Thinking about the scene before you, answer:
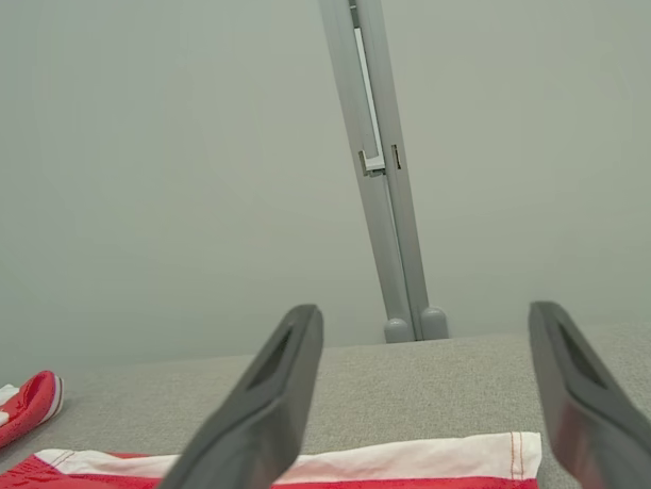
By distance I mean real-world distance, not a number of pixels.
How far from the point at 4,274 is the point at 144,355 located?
247 mm

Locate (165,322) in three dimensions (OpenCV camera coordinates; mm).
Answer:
(-244, 123, 862)

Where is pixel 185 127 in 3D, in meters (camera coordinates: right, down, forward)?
(-0.183, -0.156, 0.753)

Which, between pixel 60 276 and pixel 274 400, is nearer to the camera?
pixel 274 400

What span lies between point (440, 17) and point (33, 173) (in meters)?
0.61

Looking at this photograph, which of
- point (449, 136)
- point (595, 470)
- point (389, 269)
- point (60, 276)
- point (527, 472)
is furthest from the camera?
point (60, 276)

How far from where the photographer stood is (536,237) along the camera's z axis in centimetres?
69.5

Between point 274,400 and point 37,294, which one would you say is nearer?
point 274,400

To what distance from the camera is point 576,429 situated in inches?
3.00

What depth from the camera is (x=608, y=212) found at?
0.66m

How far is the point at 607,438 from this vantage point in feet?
0.23

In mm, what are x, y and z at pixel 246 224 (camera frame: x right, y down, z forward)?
(-108, -28, 779)

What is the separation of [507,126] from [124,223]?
561mm

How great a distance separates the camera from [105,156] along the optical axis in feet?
2.60

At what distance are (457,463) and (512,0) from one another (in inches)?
21.83

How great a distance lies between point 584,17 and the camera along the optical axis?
59.9cm

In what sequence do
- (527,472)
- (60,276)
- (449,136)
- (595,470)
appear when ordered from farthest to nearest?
(60,276), (449,136), (527,472), (595,470)

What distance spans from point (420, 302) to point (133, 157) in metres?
0.45

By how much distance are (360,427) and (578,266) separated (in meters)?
0.48

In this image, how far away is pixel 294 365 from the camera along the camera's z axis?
0.09 meters

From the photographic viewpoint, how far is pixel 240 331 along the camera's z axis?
33.04 inches

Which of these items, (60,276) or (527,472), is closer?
(527,472)

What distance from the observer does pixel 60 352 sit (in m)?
0.93
